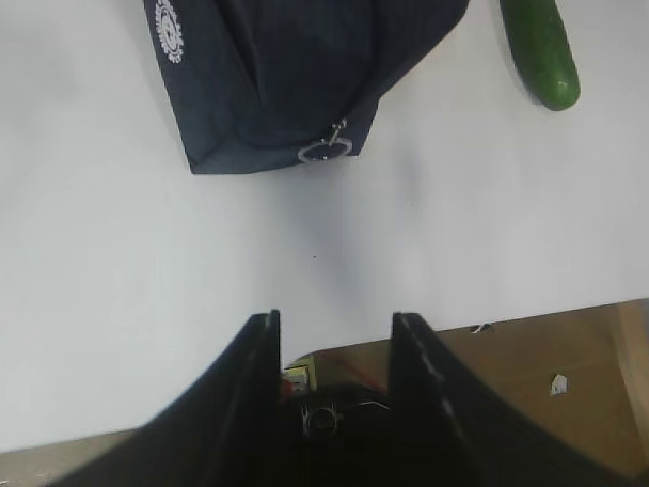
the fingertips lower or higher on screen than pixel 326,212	Lower.
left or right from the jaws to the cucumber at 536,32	Right.
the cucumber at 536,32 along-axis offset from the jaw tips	35.7 cm.
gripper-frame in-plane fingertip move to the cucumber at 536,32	Right: 16.7 cm, up: 5.5 cm.
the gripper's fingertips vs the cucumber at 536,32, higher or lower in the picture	Lower.
